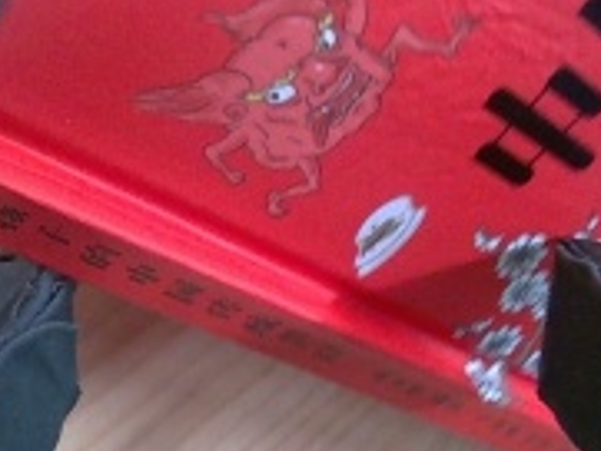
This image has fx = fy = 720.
Operator: Give me the range from the camera to point x=350, y=67. (in cm) Reply in plain English.
Robot: I'd estimate 8.8 centimetres.
Operator: Give me the range from the camera to point x=360, y=396. (in cm) Reply in plain English.
Robot: I'd estimate 20.3 centimetres.
Operator: Give me the range from the camera to point x=194, y=446. (in cm) Reply in plain English.
Robot: I'd estimate 17.1 centimetres.
Operator: Give me the range from the camera to point x=439, y=114. (in cm) Reply in plain English.
Robot: I'd estimate 9.3 centimetres.
Operator: Give me the range from the camera to point x=61, y=326. (in cm) Reply in plain English.
Robot: I'd estimate 8.7 centimetres.
Operator: Give me the range from the camera to point x=589, y=379. (in cm) Reply in plain English.
Robot: I'd estimate 9.2 centimetres.
Operator: how far is it point x=589, y=379 to point x=439, y=114
(in cm) Reply in plain English.
Robot: 3.8 centimetres or so.
Operator: What's the camera's distance to point x=333, y=422 in cm? Reply in plain English.
Robot: About 19.4 centimetres from the camera.
